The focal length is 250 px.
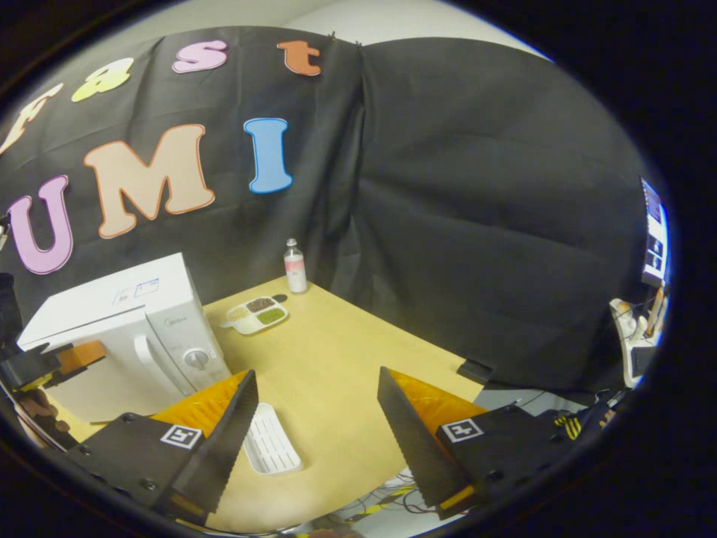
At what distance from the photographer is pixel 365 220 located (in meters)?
0.978

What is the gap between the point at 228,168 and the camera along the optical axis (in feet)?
1.864

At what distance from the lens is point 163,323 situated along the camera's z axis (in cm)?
24.3

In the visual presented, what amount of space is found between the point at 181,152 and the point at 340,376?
76.2 centimetres

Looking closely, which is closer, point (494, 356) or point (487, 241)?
point (487, 241)

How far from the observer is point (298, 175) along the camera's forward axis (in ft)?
2.453

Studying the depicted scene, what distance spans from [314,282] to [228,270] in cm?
38.1

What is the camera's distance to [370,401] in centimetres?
37.1

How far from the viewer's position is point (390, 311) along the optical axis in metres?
1.090

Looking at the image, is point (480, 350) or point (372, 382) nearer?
point (372, 382)

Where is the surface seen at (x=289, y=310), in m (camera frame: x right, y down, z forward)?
(-0.197, 0.137, 0.652)

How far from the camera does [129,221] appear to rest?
1.313ft

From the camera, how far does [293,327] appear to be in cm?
57.5

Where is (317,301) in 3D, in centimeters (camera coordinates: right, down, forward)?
(-12.3, 11.1, 69.9)

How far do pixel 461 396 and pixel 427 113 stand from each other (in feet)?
3.077

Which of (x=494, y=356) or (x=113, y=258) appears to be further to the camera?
(x=494, y=356)

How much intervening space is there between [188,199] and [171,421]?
2.229 feet

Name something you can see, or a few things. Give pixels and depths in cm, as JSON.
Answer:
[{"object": "wooden table", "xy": [335, 351], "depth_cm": 50.0}, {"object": "microwave", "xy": [111, 302], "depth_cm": 22.4}, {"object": "divided food tray", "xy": [255, 314], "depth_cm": 60.7}, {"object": "small bottle", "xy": [294, 267], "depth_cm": 69.8}, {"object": "white ribbed lid", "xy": [272, 447], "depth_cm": 24.2}]
